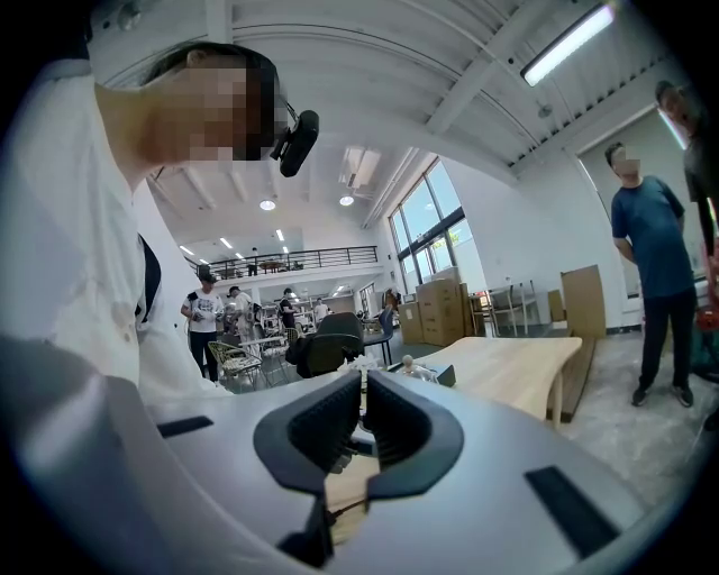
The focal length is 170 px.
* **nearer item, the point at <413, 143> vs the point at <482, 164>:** the point at <413, 143>
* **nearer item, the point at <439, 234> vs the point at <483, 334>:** the point at <483, 334>
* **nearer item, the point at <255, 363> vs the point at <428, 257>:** the point at <255, 363>
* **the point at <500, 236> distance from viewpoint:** 2.60 metres
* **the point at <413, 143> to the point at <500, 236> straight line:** 2.44 metres
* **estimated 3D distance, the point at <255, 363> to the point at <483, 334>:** 3.61 metres
